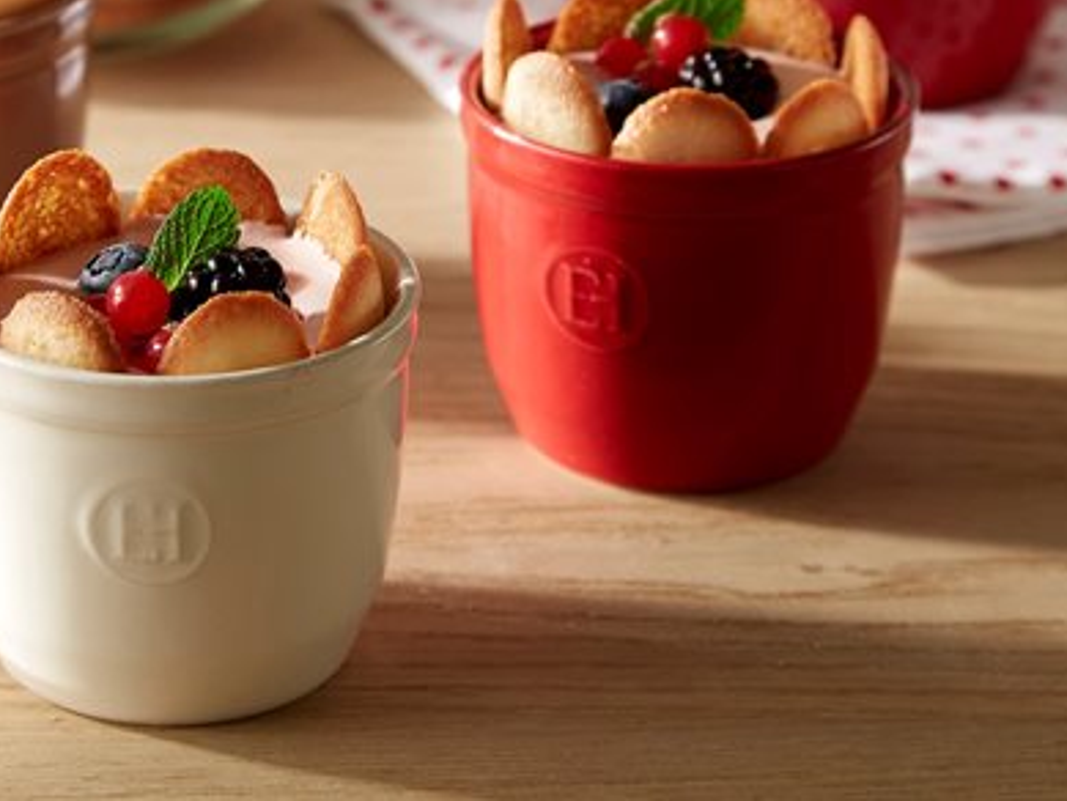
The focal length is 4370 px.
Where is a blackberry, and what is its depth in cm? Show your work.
Pixel: (229, 278)
Endpoints: (171, 294), (278, 267)
Size in the image = √((278 - 171)² + (294 - 267)²) = 110 px
Real size ≈ 1.9 cm
Depth = focal length · real size / size in the image = 4370 · 1.9 / 110 = 75.5 cm
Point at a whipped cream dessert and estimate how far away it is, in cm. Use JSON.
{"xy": [171, 270], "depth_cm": 76.2}
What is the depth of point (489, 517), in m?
0.830
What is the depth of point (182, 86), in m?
1.032
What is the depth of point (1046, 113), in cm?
101.2
